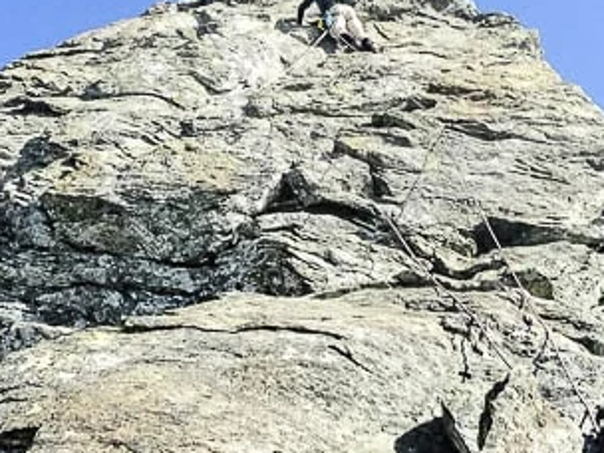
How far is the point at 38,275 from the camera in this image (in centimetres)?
2042

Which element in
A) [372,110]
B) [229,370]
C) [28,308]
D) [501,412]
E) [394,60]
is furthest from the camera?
[394,60]

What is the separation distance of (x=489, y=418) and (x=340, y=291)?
625cm

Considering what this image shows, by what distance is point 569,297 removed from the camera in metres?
18.8

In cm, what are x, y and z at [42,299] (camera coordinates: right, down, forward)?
(-575, 160, 2007)

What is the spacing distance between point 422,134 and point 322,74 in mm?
7068

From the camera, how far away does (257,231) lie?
67.9 ft

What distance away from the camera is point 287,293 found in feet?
63.2

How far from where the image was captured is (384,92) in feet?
95.3

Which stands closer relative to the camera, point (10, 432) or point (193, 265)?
point (10, 432)

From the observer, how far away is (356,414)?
1432 cm

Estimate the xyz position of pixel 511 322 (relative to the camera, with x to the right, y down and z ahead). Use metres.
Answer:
(3.94, 1.80, 17.31)

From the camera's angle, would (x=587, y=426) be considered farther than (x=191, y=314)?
No

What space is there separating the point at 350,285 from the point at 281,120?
8.89m

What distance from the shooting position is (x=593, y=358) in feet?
55.1

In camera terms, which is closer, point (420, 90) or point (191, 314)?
point (191, 314)

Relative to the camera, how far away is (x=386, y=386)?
49.0ft

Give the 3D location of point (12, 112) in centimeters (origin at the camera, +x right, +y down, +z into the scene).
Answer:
(-918, -364, 2849)

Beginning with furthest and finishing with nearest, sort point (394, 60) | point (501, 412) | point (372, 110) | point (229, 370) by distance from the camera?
point (394, 60), point (372, 110), point (229, 370), point (501, 412)

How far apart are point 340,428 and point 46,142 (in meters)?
13.8

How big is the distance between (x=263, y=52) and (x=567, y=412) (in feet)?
74.3

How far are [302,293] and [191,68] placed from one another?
1421 centimetres

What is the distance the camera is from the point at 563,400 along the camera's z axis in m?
14.9
